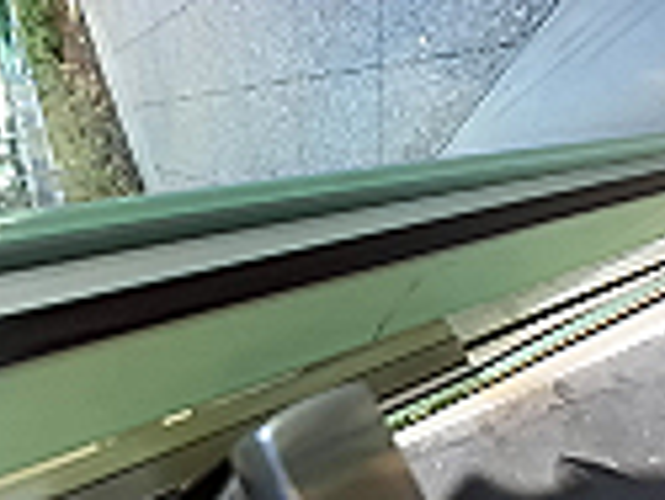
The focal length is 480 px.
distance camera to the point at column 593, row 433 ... 119.0 centimetres
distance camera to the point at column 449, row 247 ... 18.2 centimetres
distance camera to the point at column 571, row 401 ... 121.9 centimetres
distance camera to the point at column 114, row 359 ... 14.4 centimetres
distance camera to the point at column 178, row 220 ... 16.3 centimetres
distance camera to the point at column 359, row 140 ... 140.8 centimetres
